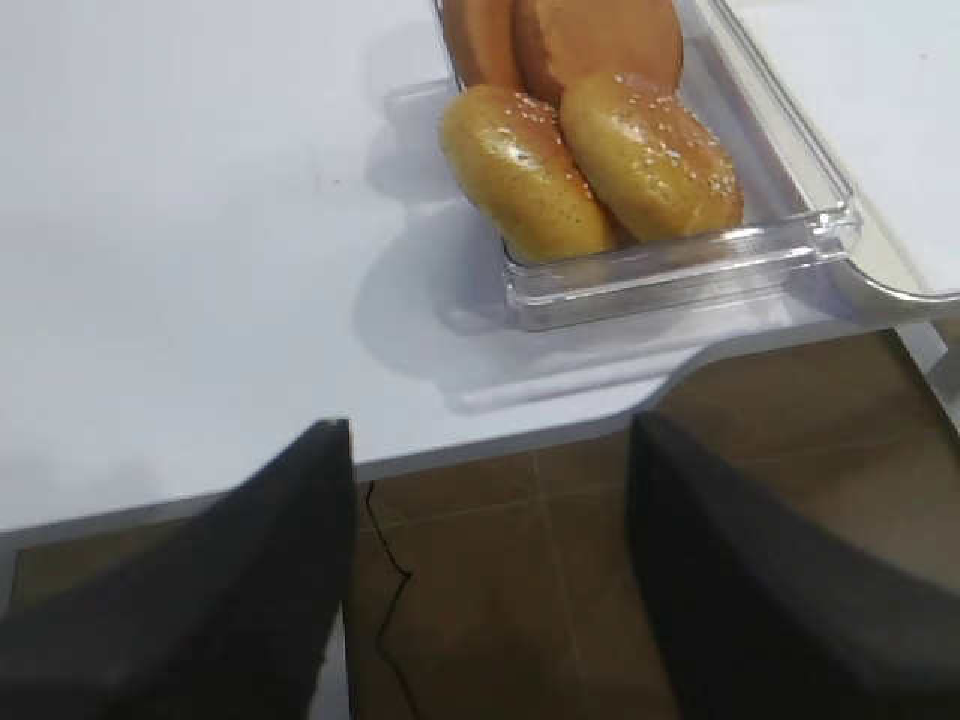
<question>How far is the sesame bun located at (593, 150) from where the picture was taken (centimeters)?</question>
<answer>27.3 centimeters</answer>
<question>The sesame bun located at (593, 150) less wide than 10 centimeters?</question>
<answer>yes</answer>
